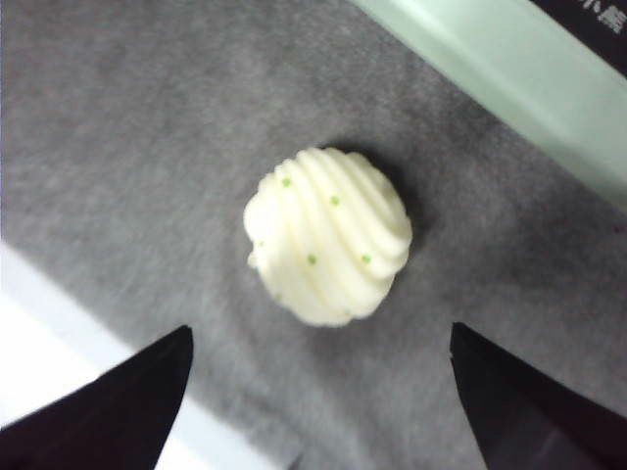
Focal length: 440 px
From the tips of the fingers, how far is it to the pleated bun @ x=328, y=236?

Roughly 30 mm

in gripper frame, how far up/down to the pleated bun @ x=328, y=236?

Up 24 mm

